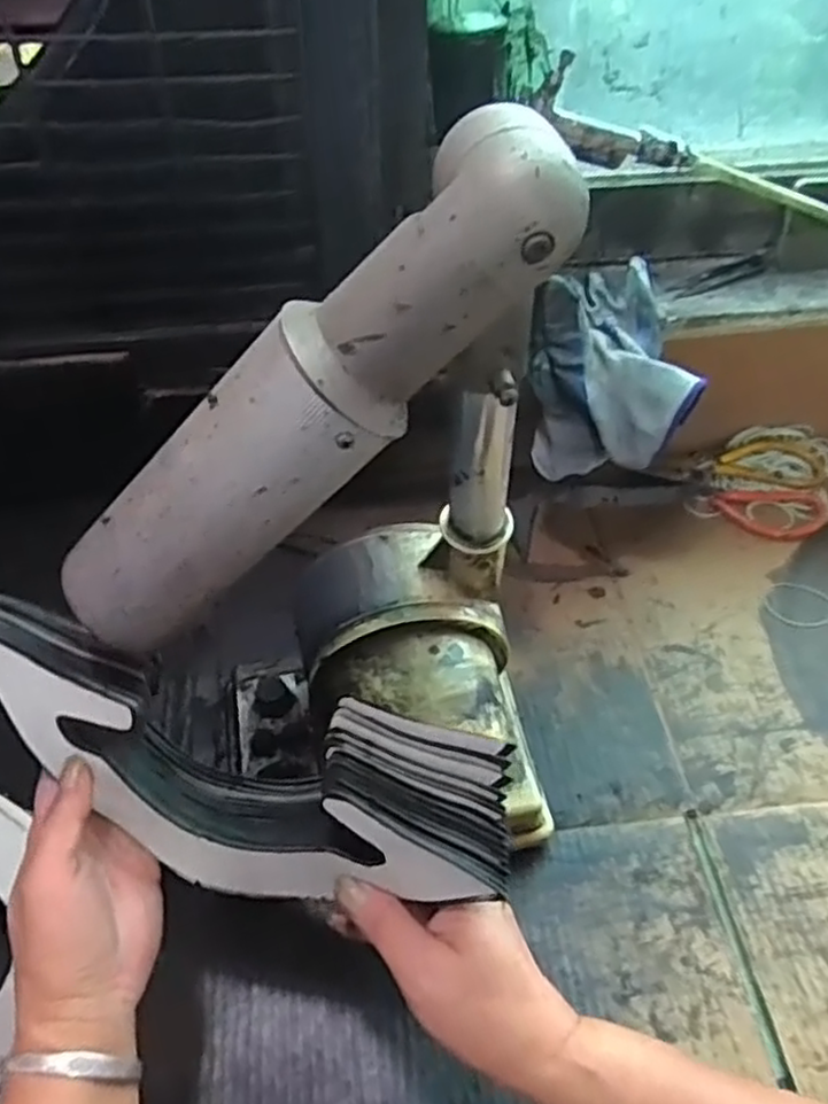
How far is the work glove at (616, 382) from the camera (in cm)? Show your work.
Edge pixels: (634, 257), (633, 470)
Real size ~ 17.2 cm
Size in the image = sqrt((634 - 633)**2 + (470 - 257)**2) = 213 px
Focal length ~ 810 px
Depth = focal length * real size / size in the image = 810 * 17.2 / 213 = 65.4 cm
